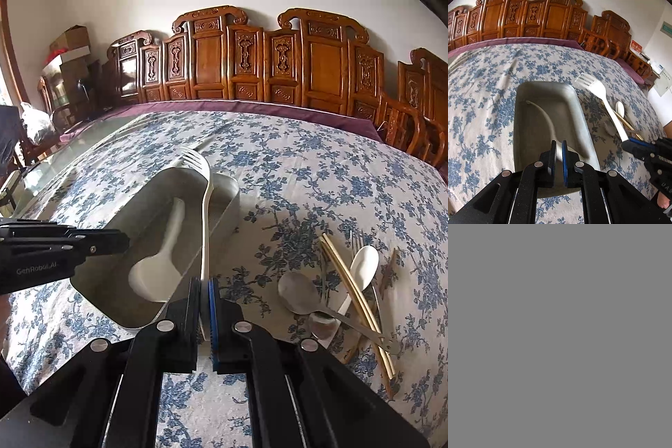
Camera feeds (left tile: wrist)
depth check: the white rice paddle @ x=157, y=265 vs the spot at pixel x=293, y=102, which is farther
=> The spot at pixel x=293, y=102.
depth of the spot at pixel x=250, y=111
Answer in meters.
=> ~0.928 m.
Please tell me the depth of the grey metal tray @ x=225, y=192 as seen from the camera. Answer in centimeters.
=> ~27.9 cm.
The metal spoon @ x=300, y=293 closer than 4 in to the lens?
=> Nope.
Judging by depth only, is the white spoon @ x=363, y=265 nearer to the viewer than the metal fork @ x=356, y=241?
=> Yep.
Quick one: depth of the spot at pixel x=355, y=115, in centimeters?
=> ~90.4 cm.
